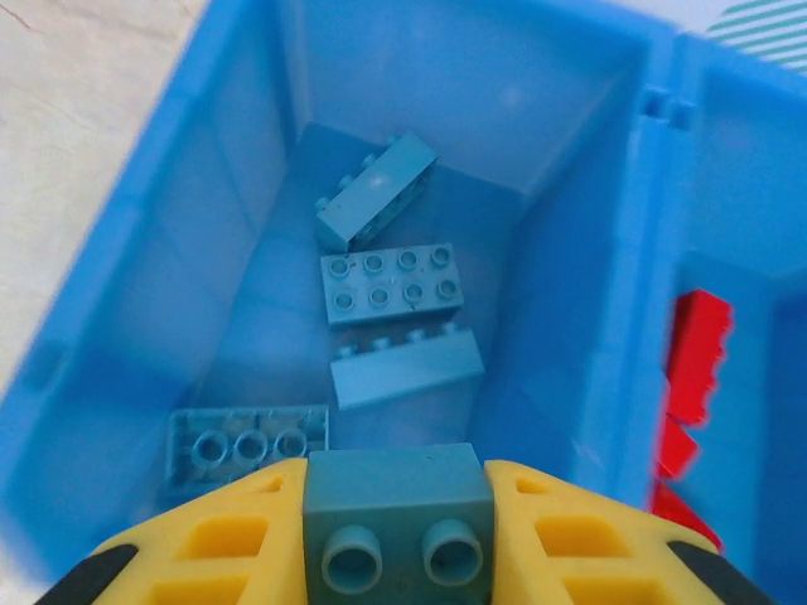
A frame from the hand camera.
**Question:** Reading the picture as a north-up map, is the small blue brick located at column 217, row 446 further south than the light blue brick located at column 396, row 282? Format: JSON
**Answer:** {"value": "yes"}

**Question:** If the small blue brick located at column 217, row 446 is tapped gently on its right side as the camera sees it, so it shifts a bit, are the light blue brick located at column 396, row 282 and the small blue brick located at column 217, row 446 closer together or further apart afterwards? Format: JSON
**Answer:** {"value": "further apart"}

**Question:** Suppose the light blue brick located at column 396, row 282 gets carried past the small blue brick located at column 217, row 446 to its far side. Would it go right or left across the image? Format: JSON
**Answer:** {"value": "left"}

